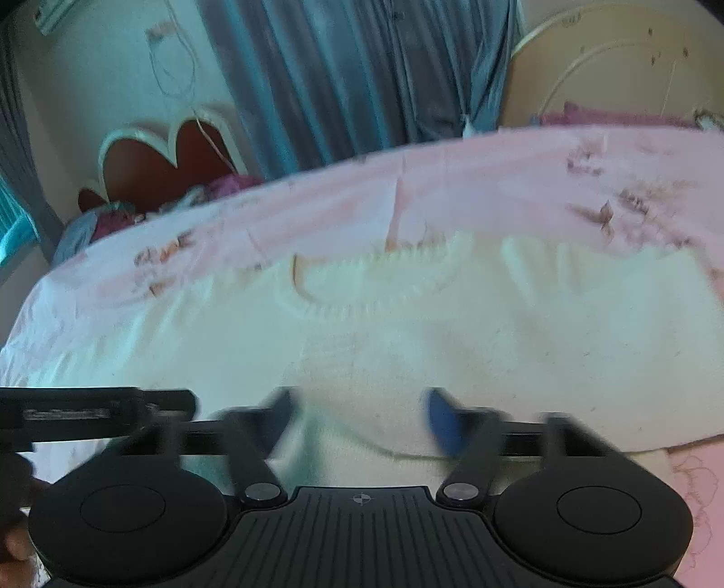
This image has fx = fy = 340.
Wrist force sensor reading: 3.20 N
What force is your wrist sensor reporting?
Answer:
3.20 N
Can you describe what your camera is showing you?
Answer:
A pale garment is spread out on a bed with a pink floral sheet, with curtains and a heart-shaped decorated panel in the background and black gripper parts in the foreground.
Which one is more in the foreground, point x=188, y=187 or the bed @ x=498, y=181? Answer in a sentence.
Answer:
The bed @ x=498, y=181 is nearer.
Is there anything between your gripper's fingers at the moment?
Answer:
No, my gripper doesn't appear to be holding anything.
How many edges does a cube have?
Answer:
Twelve edges
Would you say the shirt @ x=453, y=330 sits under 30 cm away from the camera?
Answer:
Yes.
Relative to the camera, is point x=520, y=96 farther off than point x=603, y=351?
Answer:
Yes.
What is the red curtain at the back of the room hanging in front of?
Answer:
The curtain at the back is actually blue-grey rather than red, and I can't see what is behind it.
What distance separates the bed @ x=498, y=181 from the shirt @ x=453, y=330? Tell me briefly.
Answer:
About 21.5 cm.
